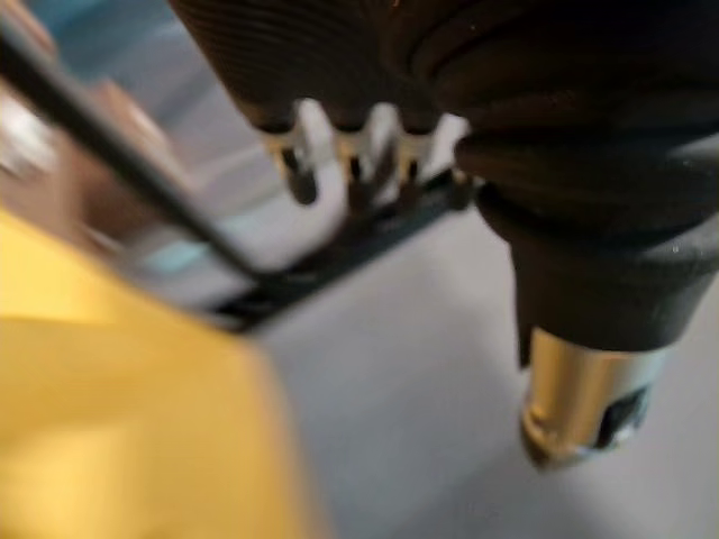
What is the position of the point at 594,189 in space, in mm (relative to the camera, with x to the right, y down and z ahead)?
(44, -18, 67)

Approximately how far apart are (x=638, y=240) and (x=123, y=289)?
0.194 meters

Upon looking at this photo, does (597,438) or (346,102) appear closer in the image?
(346,102)

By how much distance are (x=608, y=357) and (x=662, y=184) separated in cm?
5.9

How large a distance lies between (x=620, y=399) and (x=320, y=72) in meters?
0.133

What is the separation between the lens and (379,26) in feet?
0.264

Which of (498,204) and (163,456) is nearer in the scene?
(498,204)

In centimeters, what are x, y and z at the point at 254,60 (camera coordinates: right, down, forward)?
(-2.5, -4.8, 7.5)

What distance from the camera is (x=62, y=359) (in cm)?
12.6

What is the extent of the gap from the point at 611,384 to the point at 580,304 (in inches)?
1.46

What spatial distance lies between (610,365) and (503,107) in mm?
83

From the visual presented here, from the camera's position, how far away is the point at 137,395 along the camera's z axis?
0.480 feet

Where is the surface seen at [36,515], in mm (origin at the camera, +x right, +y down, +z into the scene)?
(-101, 72, 101)

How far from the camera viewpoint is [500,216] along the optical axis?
89 millimetres

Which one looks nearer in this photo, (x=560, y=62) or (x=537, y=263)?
(x=560, y=62)

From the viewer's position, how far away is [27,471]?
104 millimetres

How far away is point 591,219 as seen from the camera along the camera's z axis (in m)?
0.075

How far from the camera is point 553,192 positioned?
73 millimetres

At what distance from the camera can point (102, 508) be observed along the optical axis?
0.119 meters

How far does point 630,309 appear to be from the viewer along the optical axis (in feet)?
0.285

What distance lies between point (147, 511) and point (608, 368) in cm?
17.3

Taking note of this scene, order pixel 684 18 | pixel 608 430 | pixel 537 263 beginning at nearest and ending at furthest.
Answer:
pixel 684 18 → pixel 537 263 → pixel 608 430

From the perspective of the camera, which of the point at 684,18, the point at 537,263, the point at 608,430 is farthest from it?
the point at 608,430
